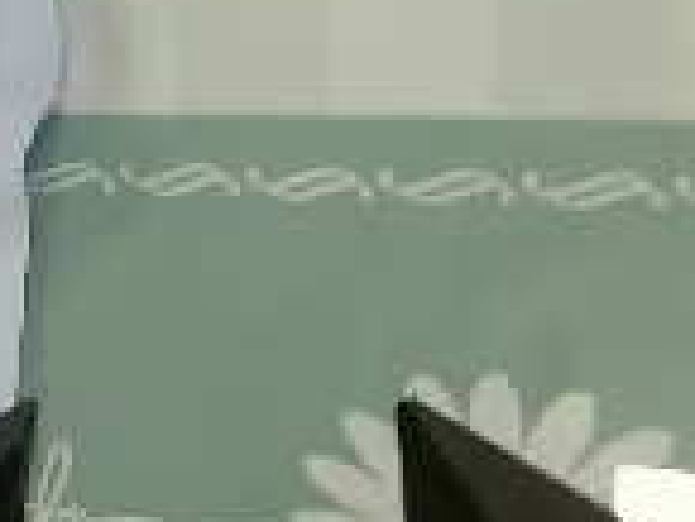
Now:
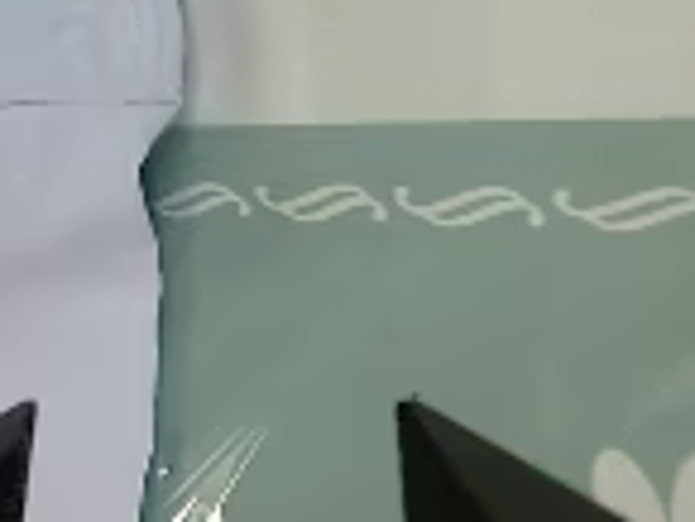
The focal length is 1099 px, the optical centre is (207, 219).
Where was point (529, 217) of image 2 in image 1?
[359, 193]
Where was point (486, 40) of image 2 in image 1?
[329, 47]
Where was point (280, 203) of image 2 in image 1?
[143, 179]
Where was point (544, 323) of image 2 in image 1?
[368, 278]
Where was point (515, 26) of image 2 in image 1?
[353, 37]
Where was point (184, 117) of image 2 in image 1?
[58, 106]
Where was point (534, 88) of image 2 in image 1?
[367, 88]
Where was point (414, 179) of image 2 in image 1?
[263, 160]
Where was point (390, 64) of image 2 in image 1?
[247, 64]
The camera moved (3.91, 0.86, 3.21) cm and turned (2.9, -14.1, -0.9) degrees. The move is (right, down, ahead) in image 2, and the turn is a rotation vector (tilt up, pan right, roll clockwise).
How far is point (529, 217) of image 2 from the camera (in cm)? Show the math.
In image 1: (359, 193)
Lens distortion: small
Corrected for the turn = (359, 193) rotated by (-2.9, 14.1, 0.9) degrees = (651, 254)
Shift in x = 651 − 529 = 122 px
Pixels from centre = 651 − 207 = 444 px
Depth = (focal length × move right − pixels from centre × move ahead) ÷ shift = (1099 × 3.91 − 444 × 3.21) ÷ 122 = (4297.09 − 1425.24) ÷ 122 = 2871.85 ÷ 122 = 23.5 cm
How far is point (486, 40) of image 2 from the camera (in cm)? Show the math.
In image 1: (329, 47)
Lens distortion: small
Corrected for the turn = (329, 47) rotated by (-2.9, 14.1, 0.9) degrees = (617, 99)
Shift in x = 617 − 486 = 131 px
Pixels from centre = 617 − 207 = 410 px
Depth = (focal length × move right − pixels from centre × move ahead) ÷ shift = (1099 × 3.91 − 410 × 3.21) ÷ 131 = (4297.09 − 1316.1) ÷ 131 = 2980.99 ÷ 131 = 22.8 cm
